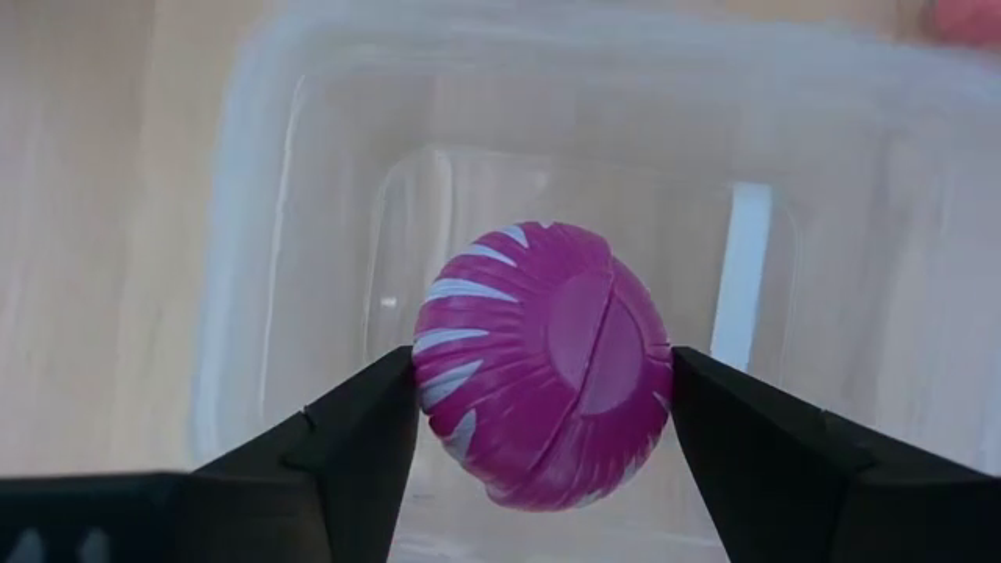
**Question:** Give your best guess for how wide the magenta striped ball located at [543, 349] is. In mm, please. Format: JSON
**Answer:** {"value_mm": 48}

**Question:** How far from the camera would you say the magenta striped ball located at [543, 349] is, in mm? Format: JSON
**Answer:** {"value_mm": 86}

